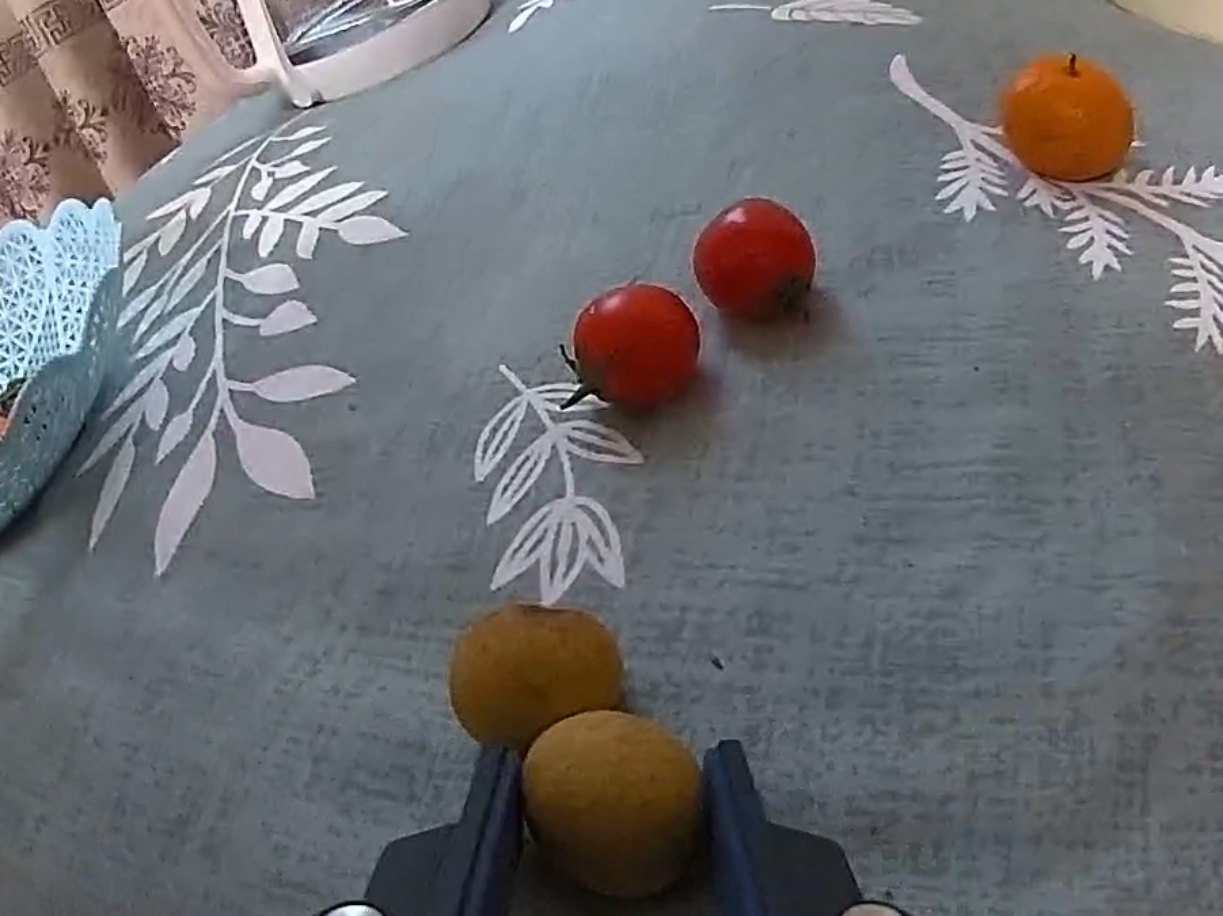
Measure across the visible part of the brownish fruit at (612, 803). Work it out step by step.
Real size ≈ 2.7 cm
Edge pixels: (612, 711), (612, 896)
Size in pixels = 896 - 711 = 185 px
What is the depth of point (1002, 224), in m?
0.19
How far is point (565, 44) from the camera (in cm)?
35.7
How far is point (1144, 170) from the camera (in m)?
0.19
